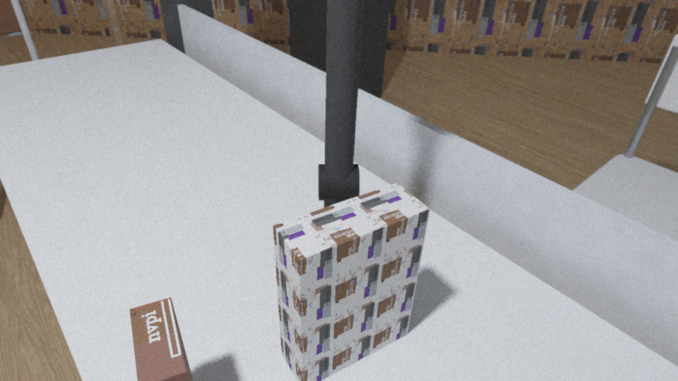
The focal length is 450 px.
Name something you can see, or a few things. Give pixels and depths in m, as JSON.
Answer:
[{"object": "box", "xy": [347, 279], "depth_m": 0.499}]

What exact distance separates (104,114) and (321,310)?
0.958m

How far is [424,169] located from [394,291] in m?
0.412

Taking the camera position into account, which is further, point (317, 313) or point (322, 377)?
point (322, 377)

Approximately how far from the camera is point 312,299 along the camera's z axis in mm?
484

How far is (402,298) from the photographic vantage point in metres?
0.586

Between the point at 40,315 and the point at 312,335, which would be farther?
the point at 40,315

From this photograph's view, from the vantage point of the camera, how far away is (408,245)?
0.529 meters

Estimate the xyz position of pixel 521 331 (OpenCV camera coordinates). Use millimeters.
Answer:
(265, 204, 656)

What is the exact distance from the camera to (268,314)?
0.667m

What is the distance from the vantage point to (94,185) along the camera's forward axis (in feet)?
3.014

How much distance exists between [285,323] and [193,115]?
802 millimetres

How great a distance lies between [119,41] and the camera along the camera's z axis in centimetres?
233.3

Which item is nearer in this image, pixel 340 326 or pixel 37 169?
pixel 340 326

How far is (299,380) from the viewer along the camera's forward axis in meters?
0.571

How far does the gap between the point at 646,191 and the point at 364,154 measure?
87.8cm

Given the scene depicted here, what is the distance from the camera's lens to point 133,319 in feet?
1.476

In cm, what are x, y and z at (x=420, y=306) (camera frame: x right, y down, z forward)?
(12.4, 17.6, 68.8)
